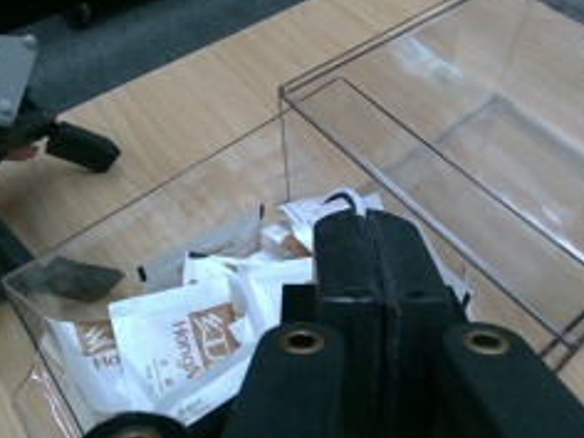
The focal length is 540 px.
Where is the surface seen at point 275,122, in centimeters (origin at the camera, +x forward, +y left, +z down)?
(24.0, 0.7, -4.3)

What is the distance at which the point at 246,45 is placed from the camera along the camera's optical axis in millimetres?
433

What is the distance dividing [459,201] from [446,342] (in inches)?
5.77

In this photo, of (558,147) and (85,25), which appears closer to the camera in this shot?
(558,147)

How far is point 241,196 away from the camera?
26.7 cm

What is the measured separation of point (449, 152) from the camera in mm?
354

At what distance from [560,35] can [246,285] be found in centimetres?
24.4

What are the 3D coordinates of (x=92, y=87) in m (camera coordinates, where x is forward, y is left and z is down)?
(1.333, 0.485, -0.321)

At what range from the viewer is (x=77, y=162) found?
0.35 m

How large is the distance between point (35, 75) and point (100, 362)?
1.34 meters

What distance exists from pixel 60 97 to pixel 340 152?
1269mm

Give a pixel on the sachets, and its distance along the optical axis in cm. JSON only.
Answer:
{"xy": [186, 337], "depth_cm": 21.8}

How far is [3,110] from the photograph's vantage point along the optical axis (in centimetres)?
22.6

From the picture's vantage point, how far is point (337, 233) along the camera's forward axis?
0.361 ft

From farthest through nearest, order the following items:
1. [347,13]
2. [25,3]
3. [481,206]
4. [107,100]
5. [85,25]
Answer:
1. [85,25]
2. [25,3]
3. [347,13]
4. [107,100]
5. [481,206]

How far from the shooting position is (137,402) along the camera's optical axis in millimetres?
204

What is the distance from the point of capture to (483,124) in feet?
1.20

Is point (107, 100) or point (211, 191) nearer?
point (211, 191)
